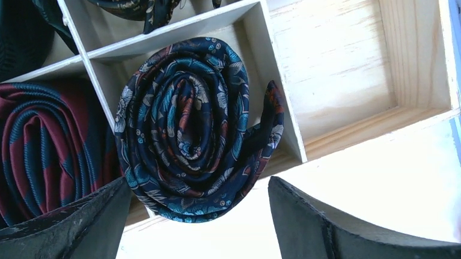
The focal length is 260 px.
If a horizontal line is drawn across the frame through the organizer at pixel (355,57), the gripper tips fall below it.
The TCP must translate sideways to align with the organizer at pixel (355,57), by 12.7 centimetres right.
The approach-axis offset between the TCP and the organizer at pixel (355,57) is 11.2 centimetres.
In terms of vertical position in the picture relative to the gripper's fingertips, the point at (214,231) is further down.
